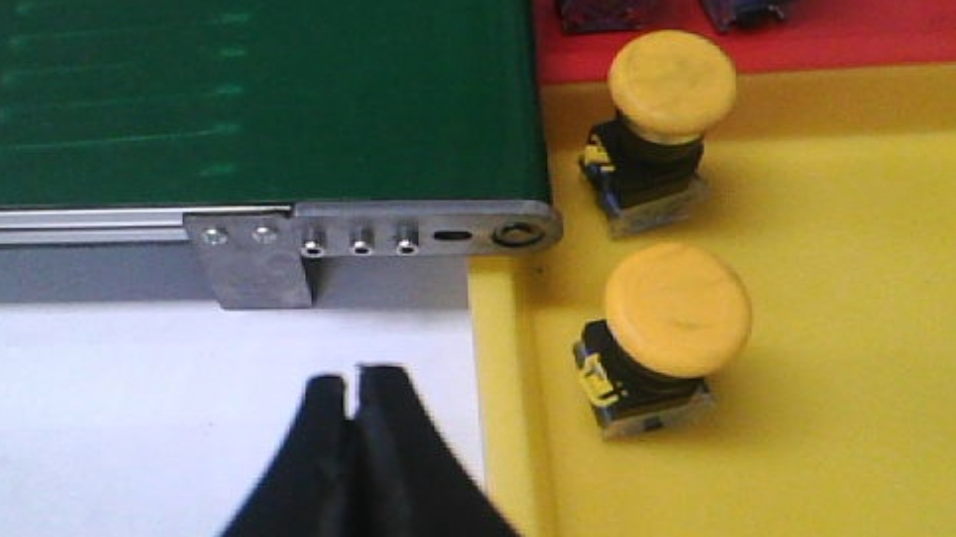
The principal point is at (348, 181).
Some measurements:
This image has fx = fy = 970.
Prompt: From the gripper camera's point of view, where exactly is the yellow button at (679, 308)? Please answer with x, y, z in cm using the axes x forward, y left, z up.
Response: (26.2, -8.8, -3.4)

